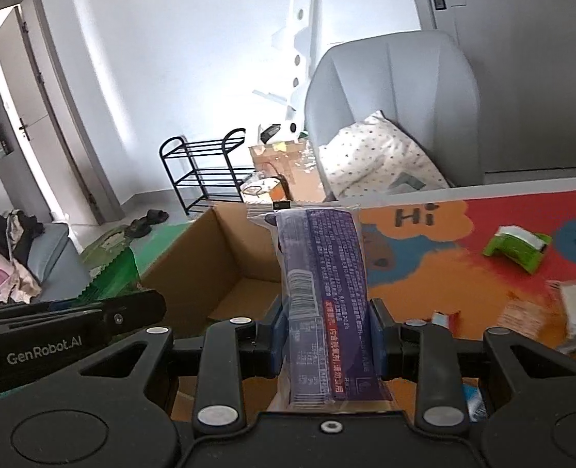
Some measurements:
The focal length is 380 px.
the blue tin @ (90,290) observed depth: blue tin not found
the spot at pixel (437,367) compared to the green pack @ (517,241), nearer: the spot at pixel (437,367)
long purple snack packet pixel: (325,285)
